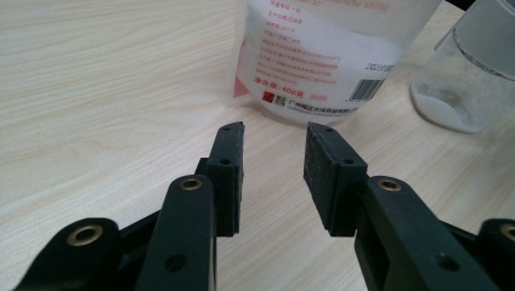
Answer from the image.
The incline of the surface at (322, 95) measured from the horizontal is 85 deg.
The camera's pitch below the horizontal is 52 deg.
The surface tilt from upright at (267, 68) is 2 deg.
